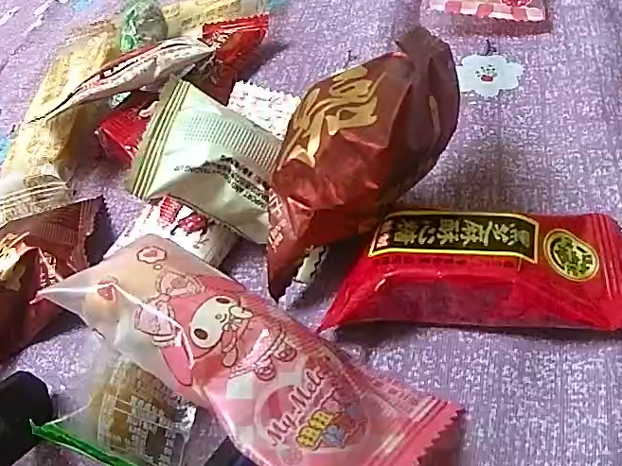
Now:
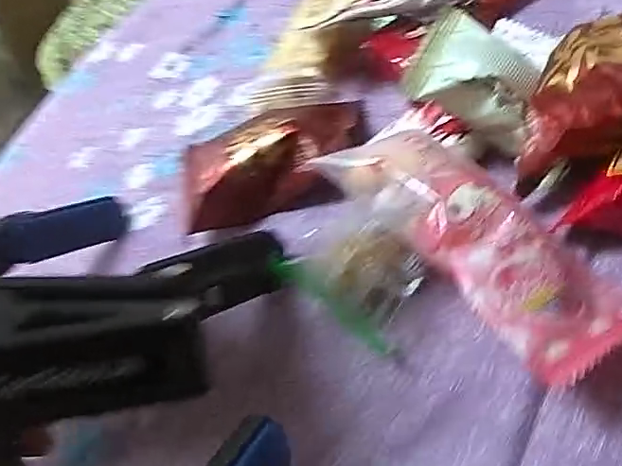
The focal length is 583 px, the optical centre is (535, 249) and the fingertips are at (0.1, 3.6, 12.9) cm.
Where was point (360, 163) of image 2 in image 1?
[92, 290]
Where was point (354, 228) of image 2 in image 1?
[106, 366]
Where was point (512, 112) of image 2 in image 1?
[254, 197]
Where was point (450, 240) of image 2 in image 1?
[203, 371]
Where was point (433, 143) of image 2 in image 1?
[172, 247]
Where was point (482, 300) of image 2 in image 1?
[250, 442]
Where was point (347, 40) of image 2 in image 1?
[84, 125]
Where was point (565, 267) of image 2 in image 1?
[339, 381]
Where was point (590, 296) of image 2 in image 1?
[373, 408]
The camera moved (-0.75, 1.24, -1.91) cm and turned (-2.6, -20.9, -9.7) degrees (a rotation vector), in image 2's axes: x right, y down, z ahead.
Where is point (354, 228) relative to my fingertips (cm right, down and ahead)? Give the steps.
Same point in image 1: (106, 366)
Lens distortion: too large to triangulate
Estimated depth ~ 15.9 cm
Right of the camera ~ -5.1 cm
Down from the camera ~ -0.6 cm
Offset = (right, down, depth) - fingertips = (-5.1, -0.6, 15.9) - (0.1, 3.6, 12.9) = (-5.2, -4.2, 3.0) cm
Between the fingers? no
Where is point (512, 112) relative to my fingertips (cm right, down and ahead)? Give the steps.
Same point in image 1: (254, 197)
Lens distortion: too large to triangulate
Estimated depth ~ 15.8 cm
Right of the camera = (x - centre x) * depth / focal length = (512 - 535) * 15.8 / 583 = -0.6 cm
Down from the camera = (y - centre y) * depth / focal length = (112 - 249) * 15.8 / 583 = -3.7 cm
Offset = (right, down, depth) - fingertips = (-0.6, -3.7, 15.8) - (0.1, 3.6, 12.9) = (-0.7, -7.3, 2.9) cm
Between the fingers? no
